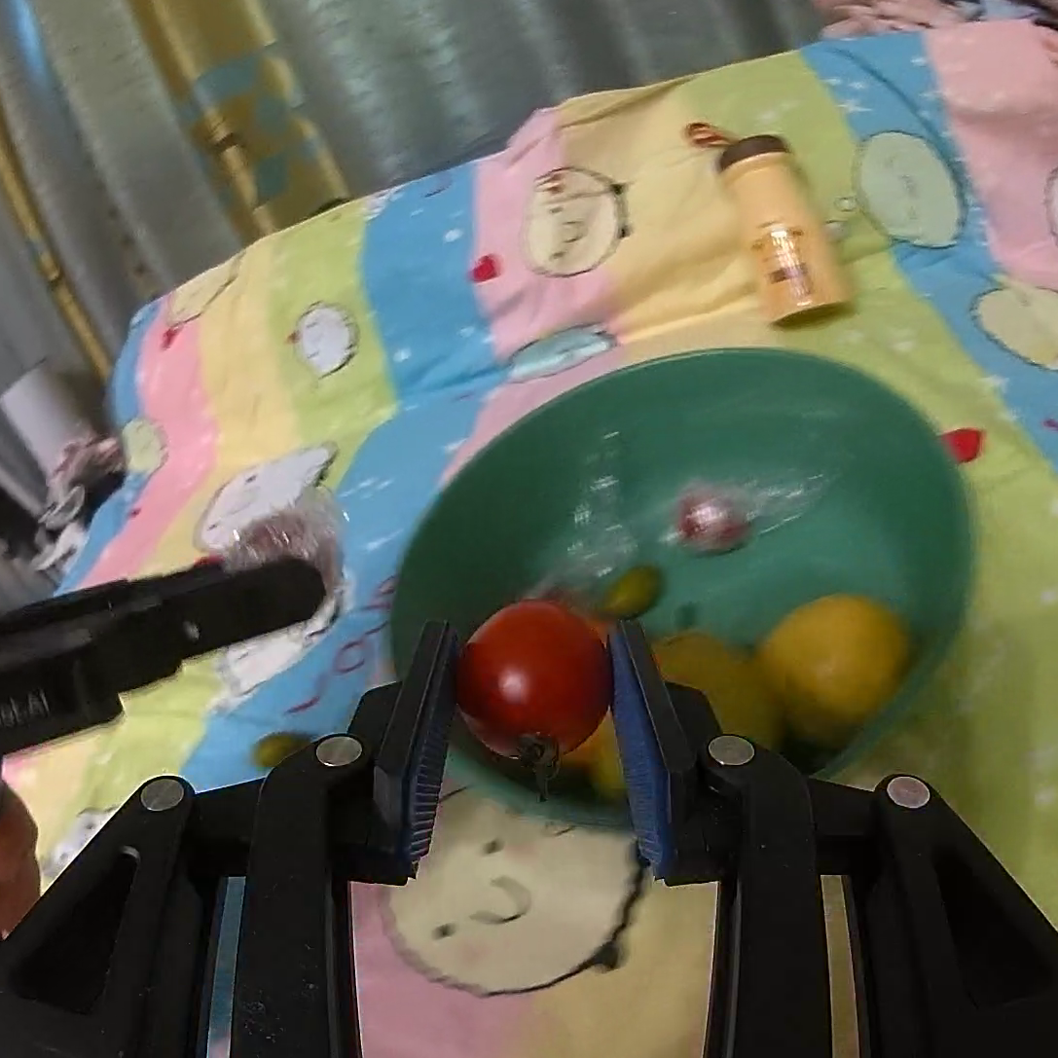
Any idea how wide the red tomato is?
The red tomato is approximately 30 millimeters in width.
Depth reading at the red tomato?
From the lens, the red tomato is about 106 millimeters away.
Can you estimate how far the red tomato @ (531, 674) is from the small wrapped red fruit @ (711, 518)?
Measured in 3D, the distance from the small wrapped red fruit to the red tomato is 171 millimeters.
